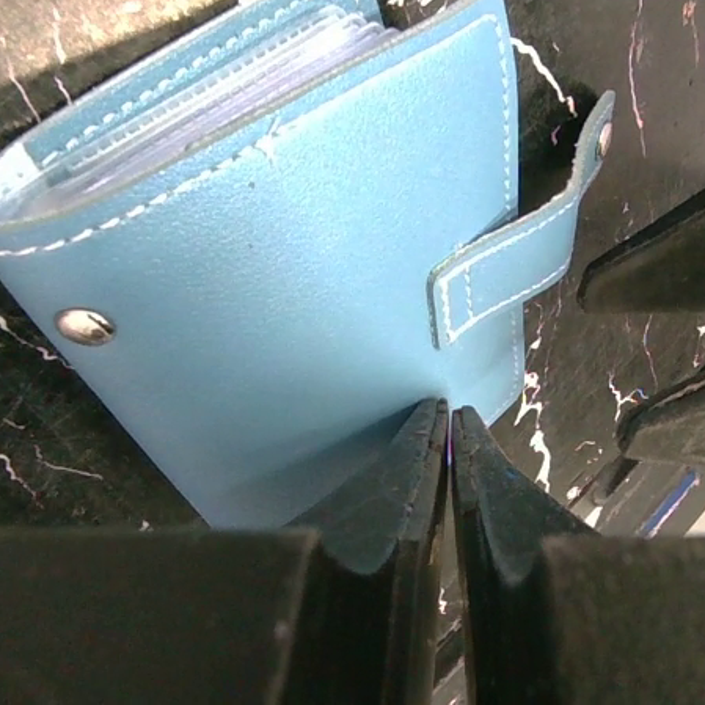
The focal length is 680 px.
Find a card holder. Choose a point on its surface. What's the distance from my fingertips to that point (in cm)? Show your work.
Where the fingertips would meet: pixel (444, 415), depth ~ 14.9 cm
Card holder: pixel (275, 288), depth ~ 9.8 cm
Ahead = object depth - fingertip depth = 9.8 - 14.9 = -5.1 cm
Right of the fingertips ~ -2.4 cm
Down from the fingertips ~ -2.4 cm
Distance = sqrt(ahead**2 + right**2 + down**2) = sqrt((-5.1)**2 + (-2.4)**2 + (-2.4)**2) = 6.1 cm
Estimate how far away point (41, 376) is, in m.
0.103
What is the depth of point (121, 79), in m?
0.091
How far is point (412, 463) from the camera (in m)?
0.105
